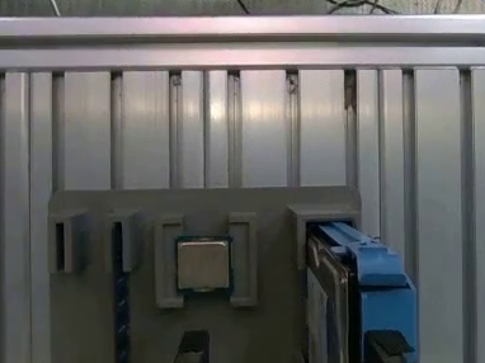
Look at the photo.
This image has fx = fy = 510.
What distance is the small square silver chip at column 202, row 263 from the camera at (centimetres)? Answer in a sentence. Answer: The distance from the camera to the small square silver chip at column 202, row 263 is 32.0 cm.
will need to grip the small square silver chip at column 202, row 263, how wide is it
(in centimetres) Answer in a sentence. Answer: For the small square silver chip at column 202, row 263, the width is 3.3 cm.
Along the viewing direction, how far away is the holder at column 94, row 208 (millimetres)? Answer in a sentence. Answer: Relative to the camera, the holder at column 94, row 208 sits at a depth of 330 mm.
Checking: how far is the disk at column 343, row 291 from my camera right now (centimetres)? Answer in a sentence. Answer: From the viewpoint of this photo, the disk at column 343, row 291 is 19.2 cm away.
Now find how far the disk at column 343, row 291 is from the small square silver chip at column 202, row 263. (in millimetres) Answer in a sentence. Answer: From the small square silver chip at column 202, row 263 to the disk at column 343, row 291 it is 146 mm.
